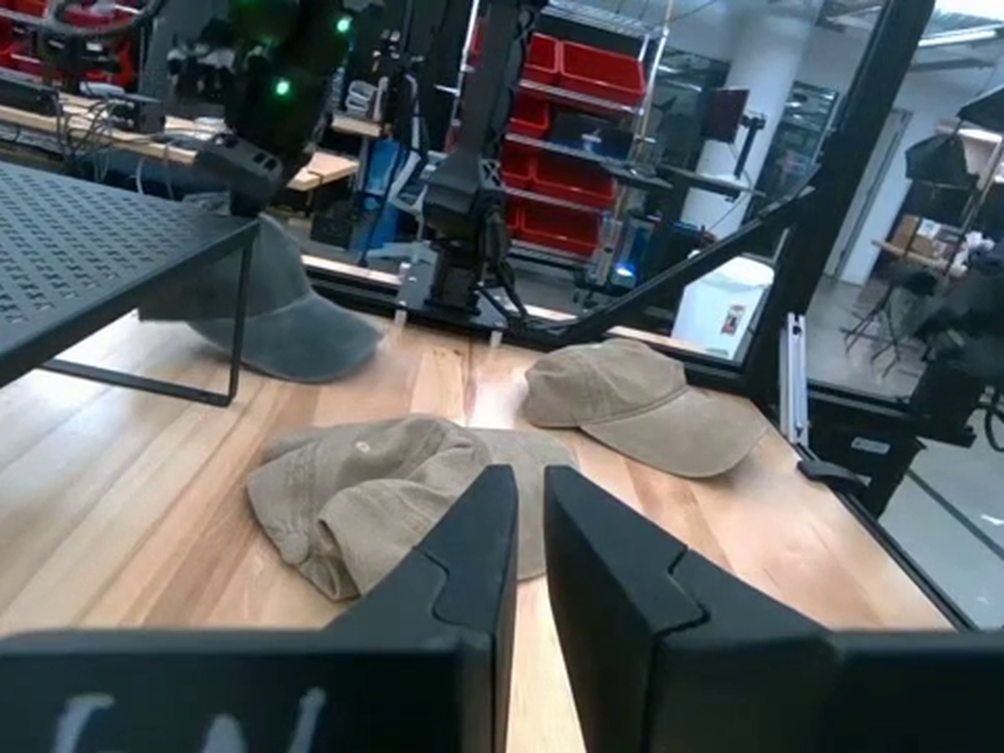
Question: Report the longest visible dimension of the hat seen at (607, 388). Measure in millimetres.
Answer: 198 mm

Question: Let me know the depth of the hat seen at (607, 388). Measure in millimetres.
Answer: 584 mm

